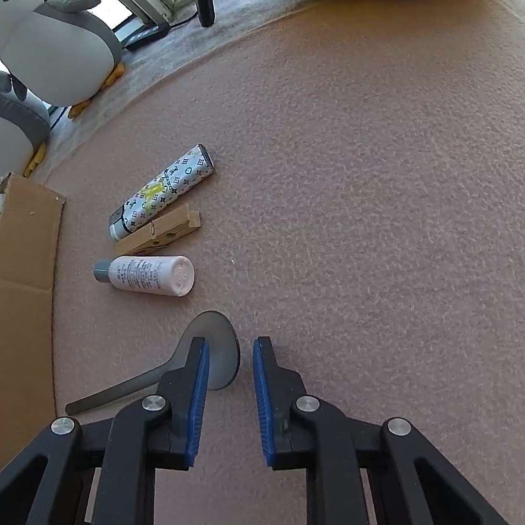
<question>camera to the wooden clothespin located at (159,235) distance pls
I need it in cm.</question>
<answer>15.9 cm</answer>
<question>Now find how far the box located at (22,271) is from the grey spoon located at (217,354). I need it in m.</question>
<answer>0.178 m</answer>
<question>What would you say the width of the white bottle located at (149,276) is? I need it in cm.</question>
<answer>1.9 cm</answer>
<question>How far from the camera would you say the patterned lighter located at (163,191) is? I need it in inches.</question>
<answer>6.6 in</answer>
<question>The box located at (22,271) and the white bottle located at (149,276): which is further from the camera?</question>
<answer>the box</answer>
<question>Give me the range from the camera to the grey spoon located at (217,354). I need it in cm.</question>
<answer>12.5 cm</answer>
